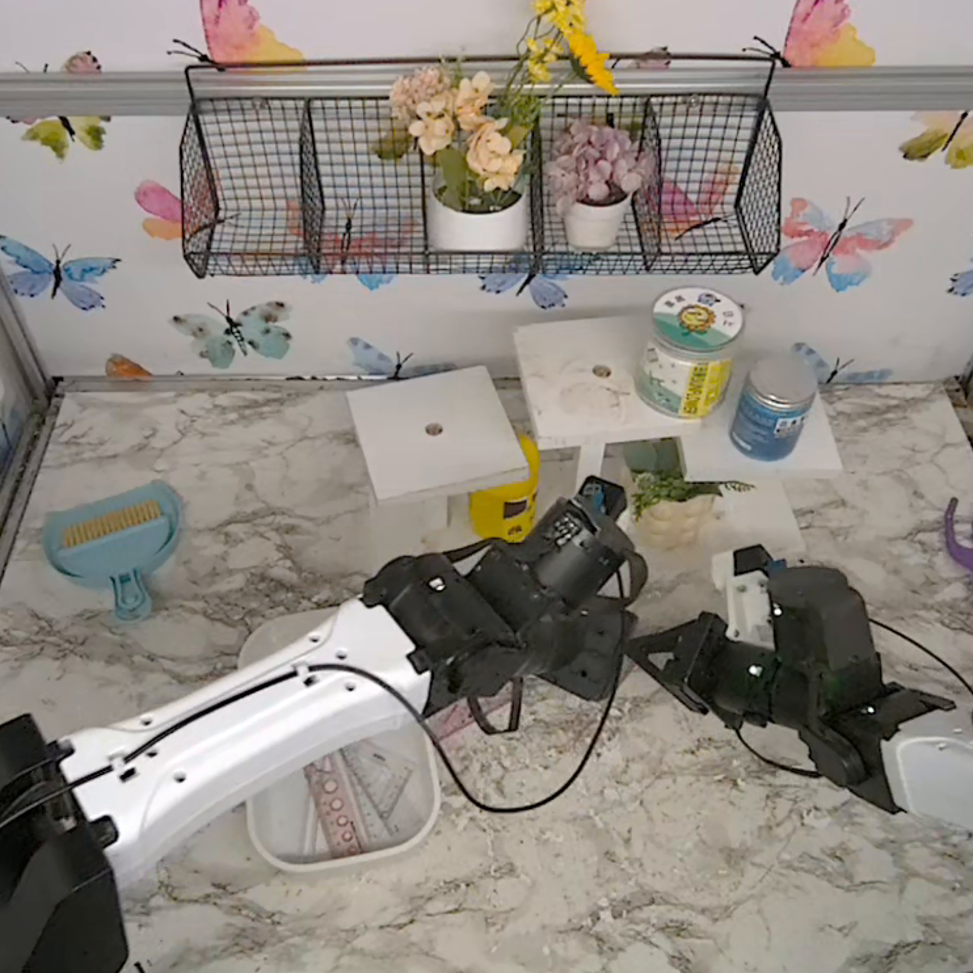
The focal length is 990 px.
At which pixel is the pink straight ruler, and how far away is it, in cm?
(336, 792), 90.4 cm
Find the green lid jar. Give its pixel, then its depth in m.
(685, 365), 0.841 m
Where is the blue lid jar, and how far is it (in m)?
(767, 420), 0.904 m
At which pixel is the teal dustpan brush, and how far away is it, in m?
(112, 542), 1.064 m
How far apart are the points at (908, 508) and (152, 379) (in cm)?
93.2
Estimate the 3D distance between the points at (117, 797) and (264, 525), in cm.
67.4
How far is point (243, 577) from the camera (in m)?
1.060
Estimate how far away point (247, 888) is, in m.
0.856
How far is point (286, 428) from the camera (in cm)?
119.9
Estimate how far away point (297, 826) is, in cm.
87.9
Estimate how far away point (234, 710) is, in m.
0.479
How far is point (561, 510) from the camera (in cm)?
58.5
